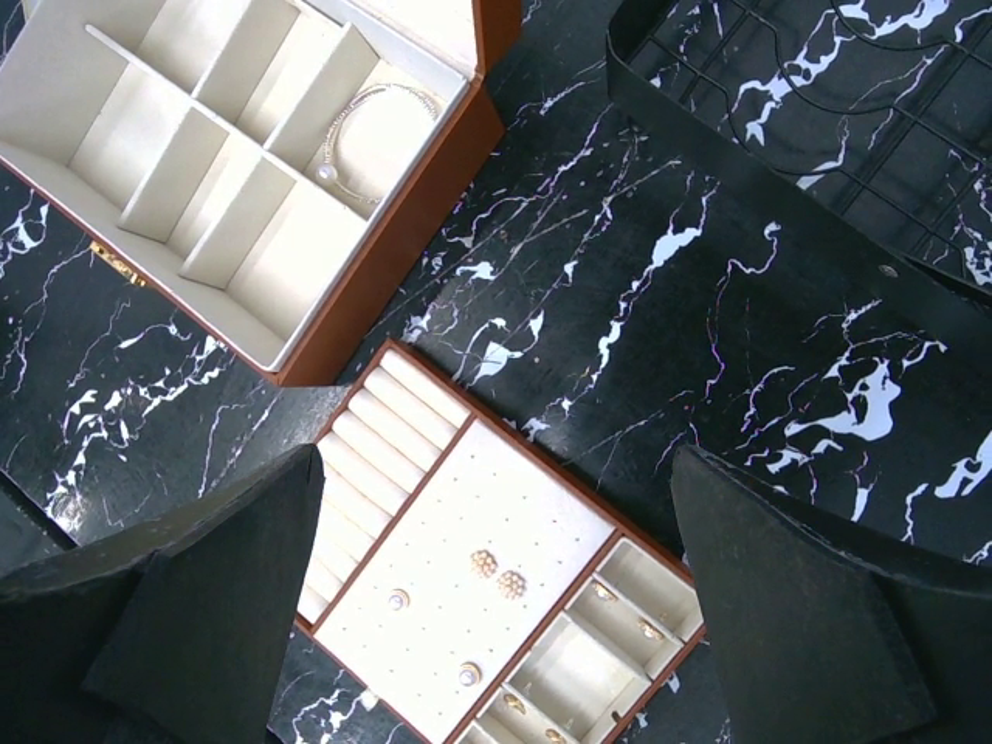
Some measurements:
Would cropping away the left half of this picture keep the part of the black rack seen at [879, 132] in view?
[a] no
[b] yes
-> b
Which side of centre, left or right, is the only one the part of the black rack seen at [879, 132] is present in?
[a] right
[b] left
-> a
